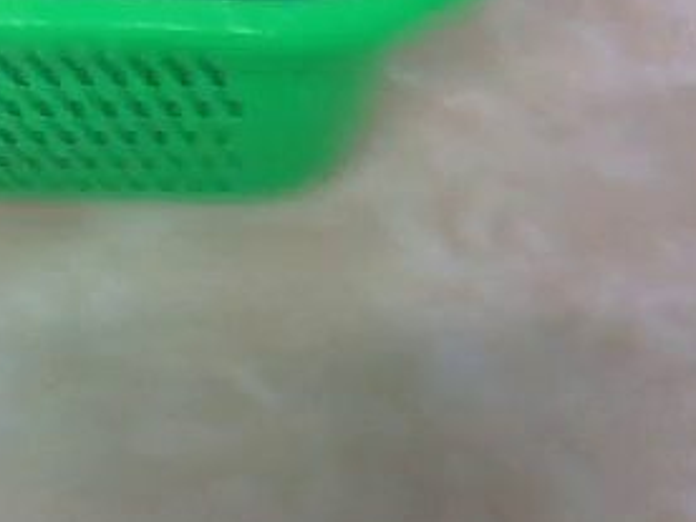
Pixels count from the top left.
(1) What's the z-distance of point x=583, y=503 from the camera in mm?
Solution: 231 millimeters
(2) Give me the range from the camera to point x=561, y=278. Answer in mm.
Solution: 268 millimeters
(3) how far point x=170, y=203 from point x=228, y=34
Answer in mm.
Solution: 96 millimeters
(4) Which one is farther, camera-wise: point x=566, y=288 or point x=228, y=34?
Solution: Point x=566, y=288
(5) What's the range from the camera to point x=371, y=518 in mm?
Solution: 226 millimeters
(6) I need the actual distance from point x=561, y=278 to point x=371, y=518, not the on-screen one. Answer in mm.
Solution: 85 millimeters
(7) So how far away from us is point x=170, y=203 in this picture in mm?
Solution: 274 millimeters
